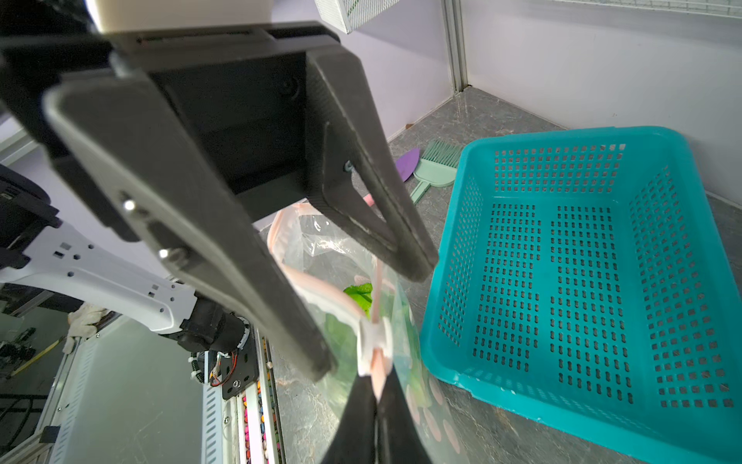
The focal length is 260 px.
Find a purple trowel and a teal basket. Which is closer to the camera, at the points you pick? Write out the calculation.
Purple trowel: pixel (408, 161), depth ≈ 62.5 cm
Teal basket: pixel (583, 323), depth ≈ 33.7 cm
Compare the depths: 33.7 < 62.5
Answer: teal basket
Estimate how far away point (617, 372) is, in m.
0.301
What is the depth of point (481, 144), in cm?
43.4
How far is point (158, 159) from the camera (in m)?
0.062
